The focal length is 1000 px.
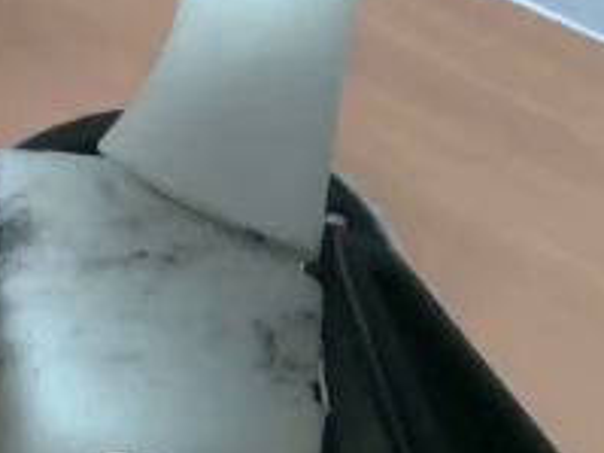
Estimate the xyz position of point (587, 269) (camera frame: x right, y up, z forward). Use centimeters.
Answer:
(15.9, -2.6, 62.9)

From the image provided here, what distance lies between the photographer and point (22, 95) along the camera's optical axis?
629 mm

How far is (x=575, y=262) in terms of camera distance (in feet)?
2.070

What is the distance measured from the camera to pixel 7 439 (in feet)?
0.370

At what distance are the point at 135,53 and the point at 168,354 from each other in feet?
1.901

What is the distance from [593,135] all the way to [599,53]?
5.9cm

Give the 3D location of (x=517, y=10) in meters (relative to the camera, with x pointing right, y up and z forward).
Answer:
(0.139, 0.146, 0.736)

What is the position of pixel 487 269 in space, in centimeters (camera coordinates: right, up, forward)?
(10.1, -2.5, 61.2)

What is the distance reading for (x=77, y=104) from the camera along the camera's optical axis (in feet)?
2.051

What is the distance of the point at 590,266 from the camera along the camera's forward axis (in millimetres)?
632

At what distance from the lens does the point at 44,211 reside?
12.4 cm

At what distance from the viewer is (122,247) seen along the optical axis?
4.91 inches

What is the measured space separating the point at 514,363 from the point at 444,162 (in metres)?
0.150

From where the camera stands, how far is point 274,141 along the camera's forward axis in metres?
0.131

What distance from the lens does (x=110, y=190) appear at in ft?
0.419
